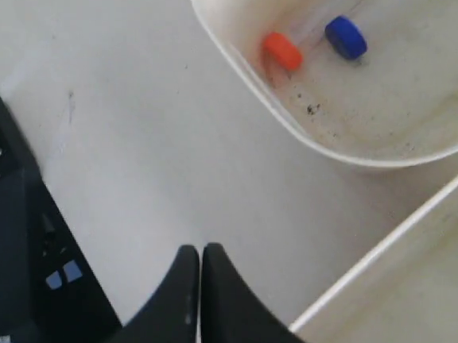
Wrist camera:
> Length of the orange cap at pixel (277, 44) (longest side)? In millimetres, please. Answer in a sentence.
At full length, the orange cap at pixel (277, 44) measures close to 36 millimeters.
